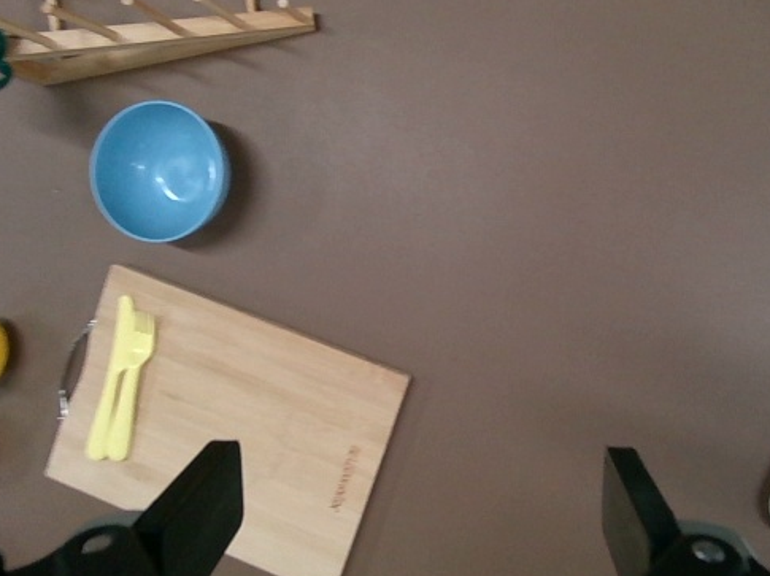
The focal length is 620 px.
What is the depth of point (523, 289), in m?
0.602
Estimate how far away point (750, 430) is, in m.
0.581
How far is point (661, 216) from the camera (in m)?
0.588
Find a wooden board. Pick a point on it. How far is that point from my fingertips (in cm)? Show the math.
Where the fingertips would meet: pixel (423, 480), depth ~ 16.4 cm
Wooden board: pixel (310, 408), depth ~ 61.2 cm
Forward = object depth - fingertip depth = 61.2 - 16.4 = 44.8 cm
Right of the fingertips ~ -14.1 cm
Down from the fingertips ~ 9.8 cm
Straight-line distance = sqrt(forward**2 + right**2 + down**2) = sqrt(44.8**2 + (-14.1)**2 + 9.8**2) = 48.0 cm
